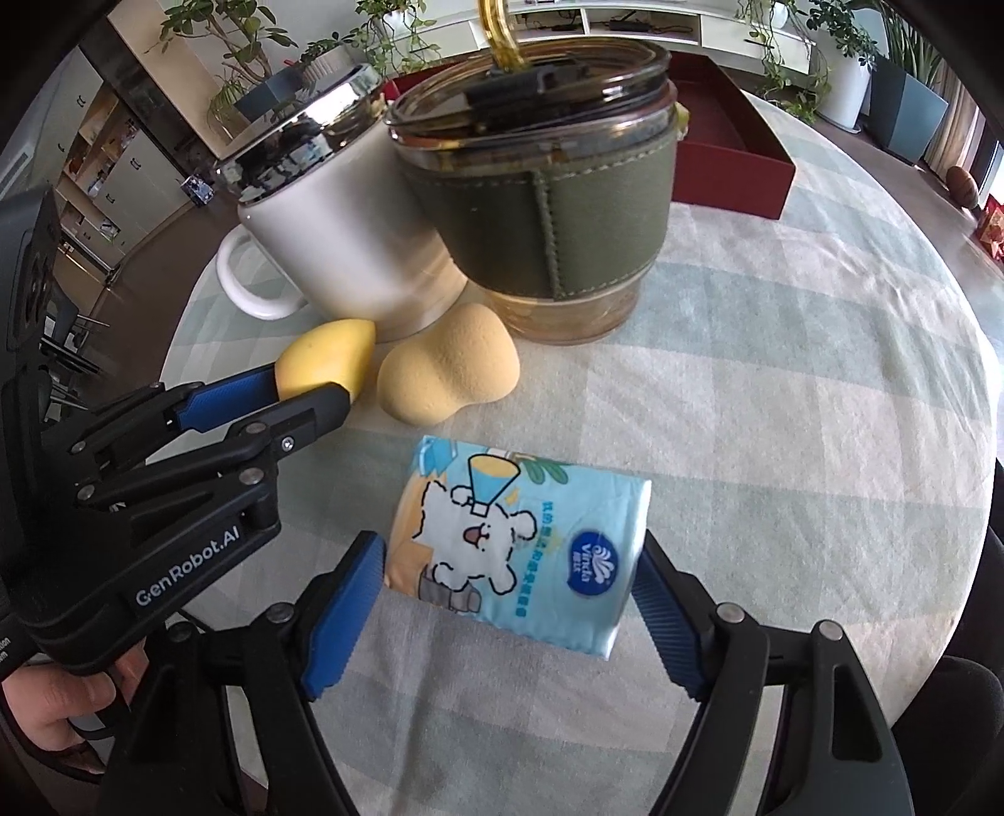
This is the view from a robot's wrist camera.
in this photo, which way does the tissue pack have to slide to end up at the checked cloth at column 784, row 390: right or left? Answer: right
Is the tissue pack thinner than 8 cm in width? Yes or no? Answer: yes
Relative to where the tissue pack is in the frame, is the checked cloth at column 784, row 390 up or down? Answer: up
